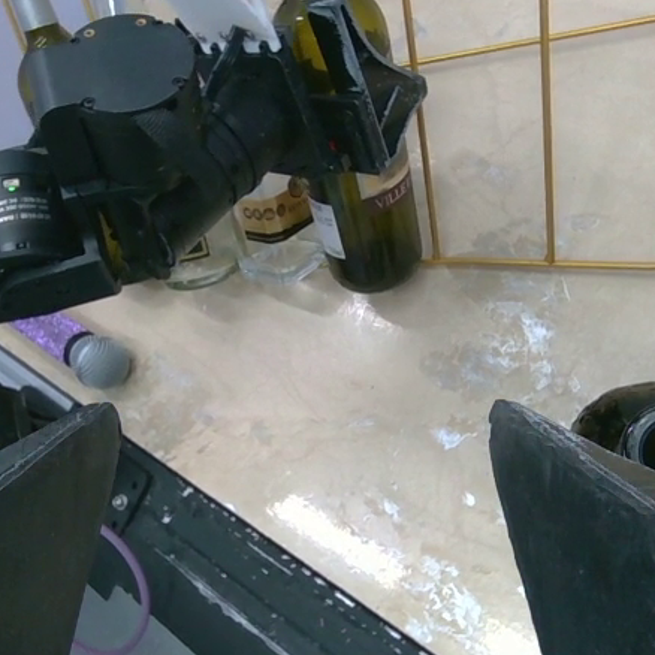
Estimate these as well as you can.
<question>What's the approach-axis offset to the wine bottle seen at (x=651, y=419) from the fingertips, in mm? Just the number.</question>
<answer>24</answer>
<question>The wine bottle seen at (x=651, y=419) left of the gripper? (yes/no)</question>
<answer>no</answer>
